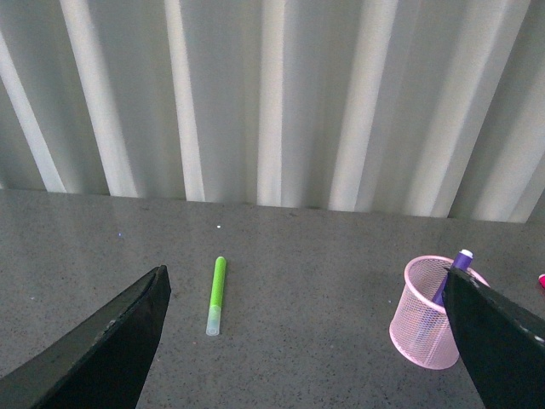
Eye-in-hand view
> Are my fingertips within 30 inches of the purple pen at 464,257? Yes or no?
Yes.
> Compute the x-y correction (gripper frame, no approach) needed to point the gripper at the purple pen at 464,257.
8.1 inches right, 6.5 inches down.
